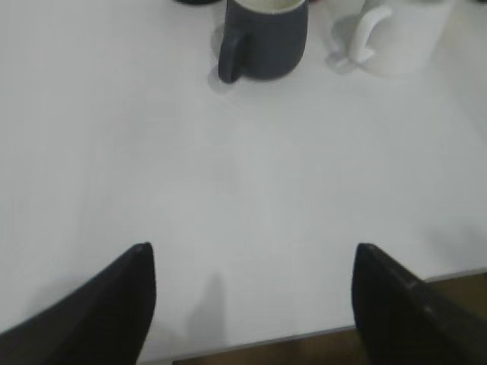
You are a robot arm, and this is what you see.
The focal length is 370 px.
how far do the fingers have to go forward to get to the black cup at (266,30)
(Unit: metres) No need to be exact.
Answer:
0.26 m.
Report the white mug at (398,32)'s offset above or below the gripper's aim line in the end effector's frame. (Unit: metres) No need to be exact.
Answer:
Up: 0.07 m.
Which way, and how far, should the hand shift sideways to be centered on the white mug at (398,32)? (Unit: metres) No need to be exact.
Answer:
Right: 0.15 m.
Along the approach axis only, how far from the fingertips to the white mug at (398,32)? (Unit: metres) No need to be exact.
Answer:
0.30 m.
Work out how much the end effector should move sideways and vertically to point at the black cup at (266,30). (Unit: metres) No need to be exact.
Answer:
Right: 0.02 m, then up: 0.07 m.
